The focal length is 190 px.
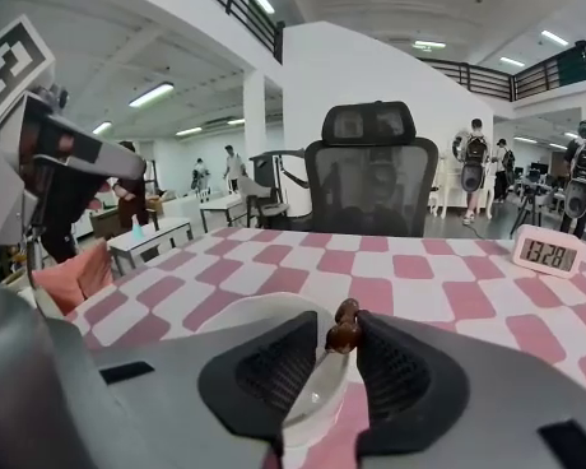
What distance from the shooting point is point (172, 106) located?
4384mm

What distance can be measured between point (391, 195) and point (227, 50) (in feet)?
9.78

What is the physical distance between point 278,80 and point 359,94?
1700mm

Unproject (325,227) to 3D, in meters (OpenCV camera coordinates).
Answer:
(0.142, -0.030, 0.842)

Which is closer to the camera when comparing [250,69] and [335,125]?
[335,125]

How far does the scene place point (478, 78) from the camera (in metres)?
2.93

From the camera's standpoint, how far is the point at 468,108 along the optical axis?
234.3 cm

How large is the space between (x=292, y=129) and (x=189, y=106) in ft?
11.08

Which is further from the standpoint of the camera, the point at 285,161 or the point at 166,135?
the point at 166,135

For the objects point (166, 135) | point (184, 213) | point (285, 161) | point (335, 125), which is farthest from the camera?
point (166, 135)

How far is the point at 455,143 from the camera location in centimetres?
264.8

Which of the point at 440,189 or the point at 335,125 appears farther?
the point at 440,189

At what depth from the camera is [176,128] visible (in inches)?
241.37

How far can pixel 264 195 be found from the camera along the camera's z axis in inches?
103.94

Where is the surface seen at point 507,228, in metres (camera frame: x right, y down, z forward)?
(3.960, 0.006, 2.244)

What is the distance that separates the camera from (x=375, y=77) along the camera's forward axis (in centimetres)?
275.3

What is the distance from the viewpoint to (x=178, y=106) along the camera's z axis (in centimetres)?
447.5

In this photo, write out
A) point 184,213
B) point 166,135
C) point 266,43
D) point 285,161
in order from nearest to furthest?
point 285,161, point 266,43, point 184,213, point 166,135

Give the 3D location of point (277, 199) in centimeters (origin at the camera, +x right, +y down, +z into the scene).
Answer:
(-23.7, -50.0, 277.7)

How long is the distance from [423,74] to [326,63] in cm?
197.5

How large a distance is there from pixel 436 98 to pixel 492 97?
11.400 ft

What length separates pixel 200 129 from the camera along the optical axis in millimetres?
6229

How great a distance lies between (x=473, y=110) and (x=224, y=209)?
4958 mm
